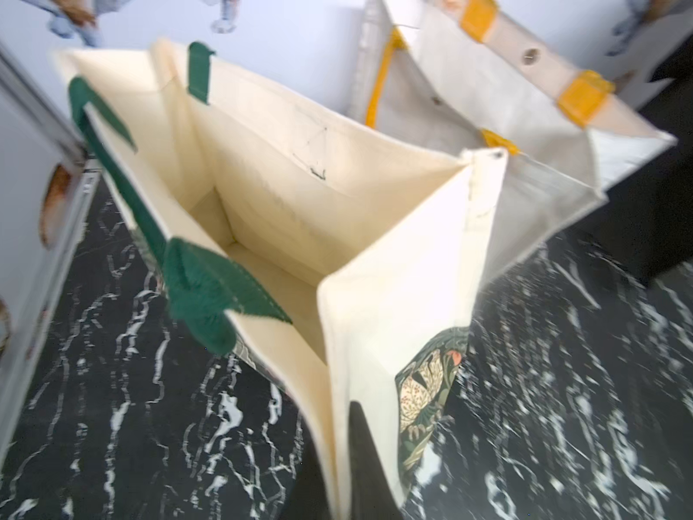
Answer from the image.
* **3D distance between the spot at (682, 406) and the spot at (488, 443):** 27.4 cm
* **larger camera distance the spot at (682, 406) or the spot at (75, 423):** the spot at (682, 406)
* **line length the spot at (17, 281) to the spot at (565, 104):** 70.6 cm
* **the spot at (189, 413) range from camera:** 33.7 cm
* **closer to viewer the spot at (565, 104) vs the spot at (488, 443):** the spot at (565, 104)
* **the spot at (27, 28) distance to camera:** 35.7 cm
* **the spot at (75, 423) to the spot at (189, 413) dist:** 12.2 cm
